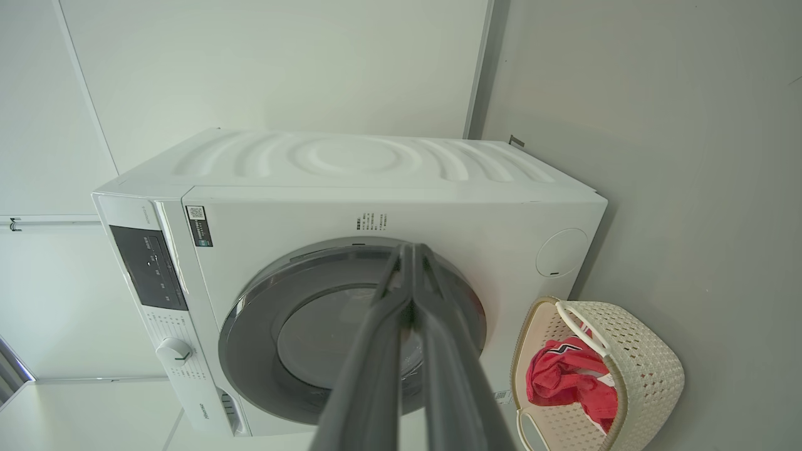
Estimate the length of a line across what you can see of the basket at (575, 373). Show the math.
Physical size ≈ 27.2 cm
Opposite edges: (512, 373), (683, 373)
Apparent size = 683 − 512 = 171 px
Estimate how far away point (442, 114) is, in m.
0.968
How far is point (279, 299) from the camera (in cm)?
47.4
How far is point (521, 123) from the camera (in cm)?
93.6
